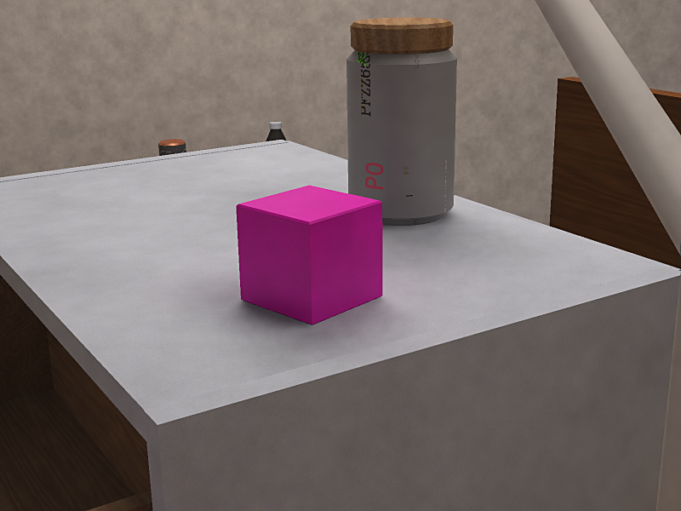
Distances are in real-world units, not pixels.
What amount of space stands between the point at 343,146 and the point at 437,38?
8.798 ft

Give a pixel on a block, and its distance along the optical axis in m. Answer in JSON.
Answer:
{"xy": [310, 252], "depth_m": 0.380}

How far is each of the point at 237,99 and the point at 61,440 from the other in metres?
2.527

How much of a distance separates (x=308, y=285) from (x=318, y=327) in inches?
0.72

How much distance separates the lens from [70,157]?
3.015 m

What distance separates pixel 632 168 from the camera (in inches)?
8.86

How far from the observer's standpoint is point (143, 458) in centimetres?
52.2

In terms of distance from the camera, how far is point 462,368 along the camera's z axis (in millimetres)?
380

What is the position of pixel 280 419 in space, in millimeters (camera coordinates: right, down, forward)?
(-22, 59, 337)

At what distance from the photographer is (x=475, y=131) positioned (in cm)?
323.5

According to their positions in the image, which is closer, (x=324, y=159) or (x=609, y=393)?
(x=609, y=393)

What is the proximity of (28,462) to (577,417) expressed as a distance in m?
0.346

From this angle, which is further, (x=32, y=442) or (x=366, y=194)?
(x=32, y=442)

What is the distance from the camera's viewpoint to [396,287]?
433mm

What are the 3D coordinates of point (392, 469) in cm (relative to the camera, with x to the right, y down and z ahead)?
(2.1, 8.5, 37.4)

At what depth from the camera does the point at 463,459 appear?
39.4cm

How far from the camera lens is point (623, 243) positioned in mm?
897
